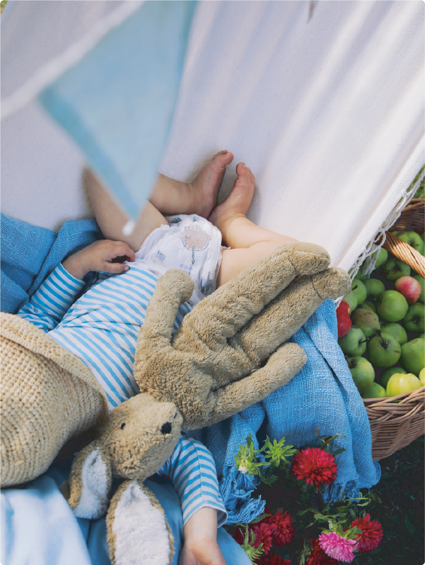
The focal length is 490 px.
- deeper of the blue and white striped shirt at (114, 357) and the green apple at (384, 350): The green apple.
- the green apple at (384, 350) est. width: 2.4 inches.
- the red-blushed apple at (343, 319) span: 2.6 inches.
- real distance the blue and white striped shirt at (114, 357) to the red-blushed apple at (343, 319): 16.1 inches.
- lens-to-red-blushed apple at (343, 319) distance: 34.7 inches.
